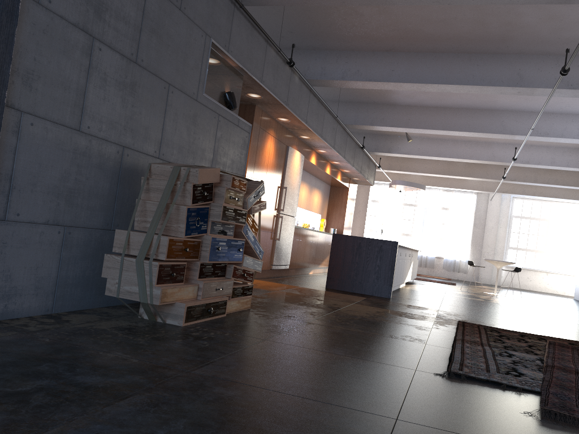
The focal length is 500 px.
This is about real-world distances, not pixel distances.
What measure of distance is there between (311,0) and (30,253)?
4.05 metres

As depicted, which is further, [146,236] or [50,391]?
[146,236]

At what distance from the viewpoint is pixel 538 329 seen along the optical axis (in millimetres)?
6808

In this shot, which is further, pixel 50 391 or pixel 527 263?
pixel 527 263

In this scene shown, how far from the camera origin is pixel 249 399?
2316 millimetres

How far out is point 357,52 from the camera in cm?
822

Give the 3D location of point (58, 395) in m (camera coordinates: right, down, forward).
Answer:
(-1.03, 0.69, 2.05)

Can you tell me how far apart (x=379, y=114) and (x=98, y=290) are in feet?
27.0

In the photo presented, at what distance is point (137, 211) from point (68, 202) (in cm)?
54

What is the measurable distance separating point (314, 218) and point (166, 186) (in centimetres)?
1016

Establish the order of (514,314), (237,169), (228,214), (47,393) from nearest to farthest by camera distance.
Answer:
(47,393)
(228,214)
(237,169)
(514,314)

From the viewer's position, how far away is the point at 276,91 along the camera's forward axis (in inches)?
278

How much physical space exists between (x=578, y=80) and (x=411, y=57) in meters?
2.46

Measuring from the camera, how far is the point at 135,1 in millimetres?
4038

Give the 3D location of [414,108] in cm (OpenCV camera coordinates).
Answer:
(222, -257, 1078)

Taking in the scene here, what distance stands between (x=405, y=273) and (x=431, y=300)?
2.46 meters

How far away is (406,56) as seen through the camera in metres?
7.99

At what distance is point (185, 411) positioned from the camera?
206cm

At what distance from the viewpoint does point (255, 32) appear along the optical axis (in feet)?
20.3

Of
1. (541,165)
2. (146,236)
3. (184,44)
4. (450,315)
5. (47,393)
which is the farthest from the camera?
(541,165)

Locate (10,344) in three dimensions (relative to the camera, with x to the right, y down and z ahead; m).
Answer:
(-1.61, 0.62, 2.68)

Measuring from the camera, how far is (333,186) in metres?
14.4

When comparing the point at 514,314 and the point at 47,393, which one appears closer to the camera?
the point at 47,393
